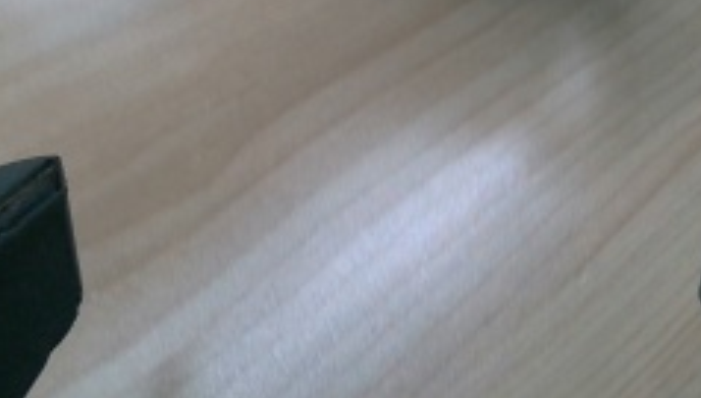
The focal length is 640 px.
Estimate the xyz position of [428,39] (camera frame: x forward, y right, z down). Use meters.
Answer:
(0.177, 0.022, -0.044)

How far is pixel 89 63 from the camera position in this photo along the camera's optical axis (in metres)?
0.166

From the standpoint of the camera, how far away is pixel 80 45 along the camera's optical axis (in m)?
0.168

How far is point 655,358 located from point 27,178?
0.125 m

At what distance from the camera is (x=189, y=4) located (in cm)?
17.8

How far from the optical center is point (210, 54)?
0.169 m

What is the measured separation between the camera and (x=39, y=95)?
159 millimetres

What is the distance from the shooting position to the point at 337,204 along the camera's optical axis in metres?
0.150

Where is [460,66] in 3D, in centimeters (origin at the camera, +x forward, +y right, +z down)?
(17.3, 3.0, -3.6)

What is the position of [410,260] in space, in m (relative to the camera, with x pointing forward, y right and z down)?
(0.144, 0.014, 0.014)

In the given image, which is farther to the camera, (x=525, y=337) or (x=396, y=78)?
(x=396, y=78)

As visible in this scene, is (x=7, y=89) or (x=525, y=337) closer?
(x=525, y=337)

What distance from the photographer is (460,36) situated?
0.586 ft

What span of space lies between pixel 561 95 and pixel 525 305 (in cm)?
6.1

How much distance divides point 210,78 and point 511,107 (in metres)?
0.079

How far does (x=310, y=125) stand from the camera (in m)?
0.161

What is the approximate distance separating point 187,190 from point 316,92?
0.139 ft

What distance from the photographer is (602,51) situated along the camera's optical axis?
17.9 centimetres

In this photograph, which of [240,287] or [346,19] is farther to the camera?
[346,19]

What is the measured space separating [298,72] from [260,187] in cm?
3.6

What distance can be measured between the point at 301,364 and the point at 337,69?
0.079 metres
